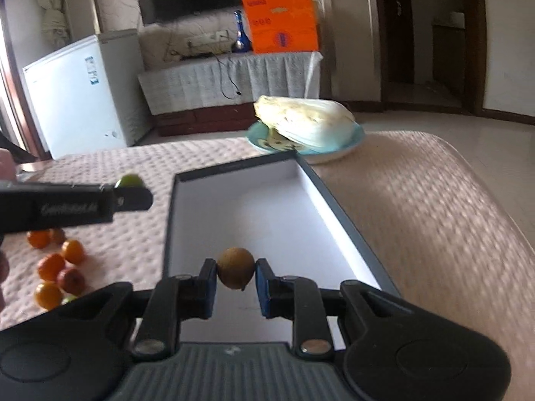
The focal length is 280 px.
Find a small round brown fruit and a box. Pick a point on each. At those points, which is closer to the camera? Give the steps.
Small round brown fruit: pixel (234, 263), depth: about 13.3 cm
Box: pixel (281, 18), depth: about 139.2 cm
Compare the depths: 13.3 < 139.2
Answer: small round brown fruit
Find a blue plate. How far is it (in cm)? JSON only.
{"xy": [258, 132], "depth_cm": 51.3}
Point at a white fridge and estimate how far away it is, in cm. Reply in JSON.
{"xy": [88, 103], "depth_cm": 170.9}
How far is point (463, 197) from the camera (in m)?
0.292
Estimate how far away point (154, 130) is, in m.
2.161
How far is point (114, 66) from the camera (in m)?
1.652
